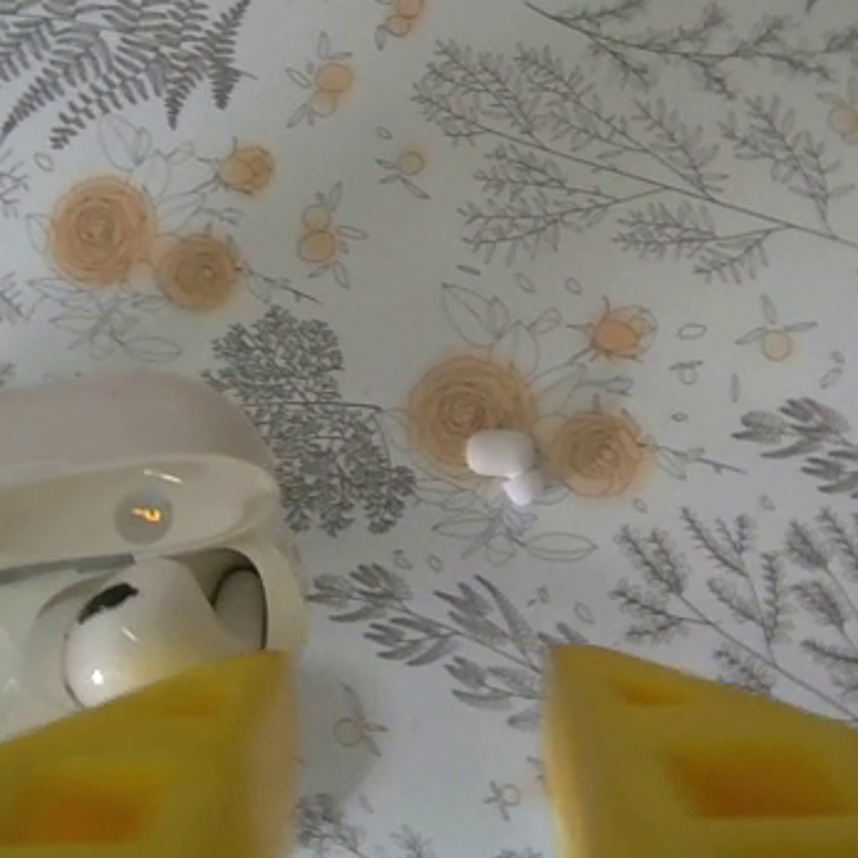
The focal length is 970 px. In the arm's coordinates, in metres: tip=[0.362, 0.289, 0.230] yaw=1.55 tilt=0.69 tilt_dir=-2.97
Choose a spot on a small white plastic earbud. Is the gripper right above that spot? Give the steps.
Small white plastic earbud: pixel (497, 452)
Where the gripper would land: (525, 604)
Gap right in the picture ≈ -0.006 m
Gap up in the picture ≈ 0.045 m
Picture right, in the arm's axes = (cos(yaw), sin(yaw)) = (cos(1.55), sin(1.55)) = (0.021, 1.000)
Picture up, in the arm's axes = (-sin(yaw), cos(yaw)) = (-1.000, 0.021)
Move = gap right × picture right + gap up × picture up = -0.006 × (0.021, 1.000) + 0.045 × (-1.000, 0.021) = (-0.045, -0.005) m
Goal = tip + move = (0.362, 0.289) + (-0.045, -0.005) = (0.317, 0.284) m
Distance to move = √((-0.045)² + (-0.005)²) = 0.045 m
Lined up (within 0.02 m)? 0.045 ≥ 0.02, so no
